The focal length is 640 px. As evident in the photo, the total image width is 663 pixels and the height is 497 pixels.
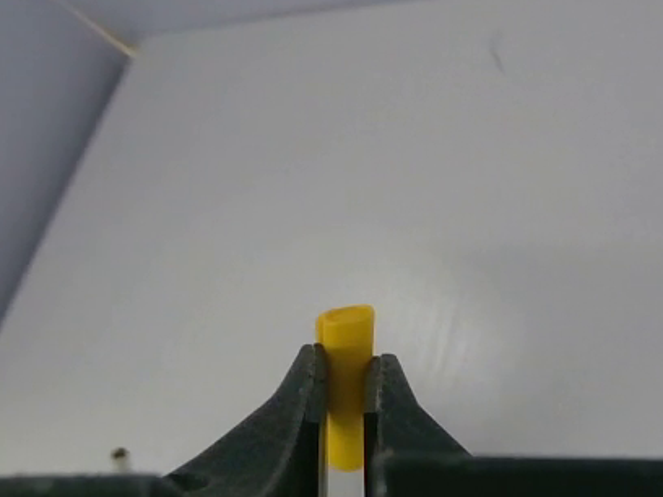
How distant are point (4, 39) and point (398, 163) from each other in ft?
1.707

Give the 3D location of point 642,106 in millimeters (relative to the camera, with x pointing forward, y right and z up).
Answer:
(369, 184, 84)

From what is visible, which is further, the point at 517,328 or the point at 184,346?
the point at 184,346

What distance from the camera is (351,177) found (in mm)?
483

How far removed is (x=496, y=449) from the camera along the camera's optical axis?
336 millimetres

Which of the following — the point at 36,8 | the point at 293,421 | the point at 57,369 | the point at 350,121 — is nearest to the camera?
the point at 293,421

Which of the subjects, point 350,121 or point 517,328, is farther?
point 350,121

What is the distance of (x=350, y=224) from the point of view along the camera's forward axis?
46.4cm

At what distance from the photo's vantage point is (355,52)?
0.540 metres

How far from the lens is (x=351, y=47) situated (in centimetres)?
54.6

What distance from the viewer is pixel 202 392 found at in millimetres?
480

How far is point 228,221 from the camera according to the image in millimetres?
545

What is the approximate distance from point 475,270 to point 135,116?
46.0cm

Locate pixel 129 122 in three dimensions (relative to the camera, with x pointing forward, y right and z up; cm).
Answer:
(70.8, -21.5, 13.4)

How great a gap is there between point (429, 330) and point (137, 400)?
0.857 feet

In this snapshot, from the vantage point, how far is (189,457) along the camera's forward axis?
1.512ft

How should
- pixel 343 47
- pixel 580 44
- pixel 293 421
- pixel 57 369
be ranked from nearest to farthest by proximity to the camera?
pixel 293 421, pixel 580 44, pixel 343 47, pixel 57 369

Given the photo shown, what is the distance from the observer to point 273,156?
1.788 ft

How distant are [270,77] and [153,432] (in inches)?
12.75

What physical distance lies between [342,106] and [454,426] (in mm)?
279

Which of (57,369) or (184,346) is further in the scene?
(57,369)

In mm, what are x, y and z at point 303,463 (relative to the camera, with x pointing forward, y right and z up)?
(83, -4, -28)

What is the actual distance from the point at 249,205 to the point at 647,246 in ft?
1.034
